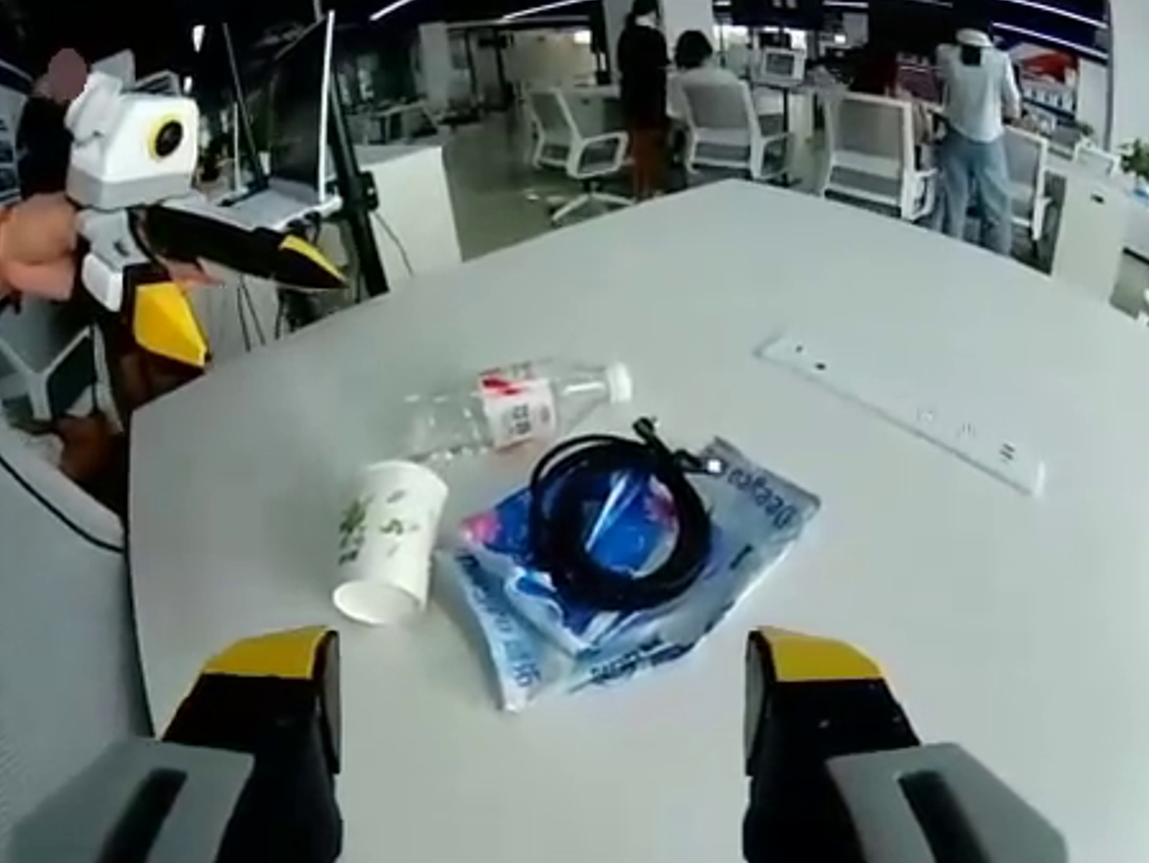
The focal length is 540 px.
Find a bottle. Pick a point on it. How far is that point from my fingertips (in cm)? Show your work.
Where the fingertips would meet: at (578, 613), depth: about 12.8 cm
Bottle: at (534, 399), depth: about 38.7 cm
Forward = object depth - fingertip depth = 38.7 - 12.8 = 25.9 cm
Right of the fingertips: about -1.0 cm
Down from the fingertips: about -5.1 cm
Total distance = sqrt(forward^2 + right^2 + down^2) = sqrt(25.9^2 + (-1.0)^2 + (-5.1)^2) = 26.4 cm
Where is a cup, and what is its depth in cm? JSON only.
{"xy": [386, 527], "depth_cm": 28.4}
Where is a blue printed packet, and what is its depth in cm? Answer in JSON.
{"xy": [550, 647], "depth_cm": 25.7}
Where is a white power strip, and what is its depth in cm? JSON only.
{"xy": [981, 448], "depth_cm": 32.7}
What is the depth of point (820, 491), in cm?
33.1
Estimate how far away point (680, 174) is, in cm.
300.0
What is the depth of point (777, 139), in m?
2.695
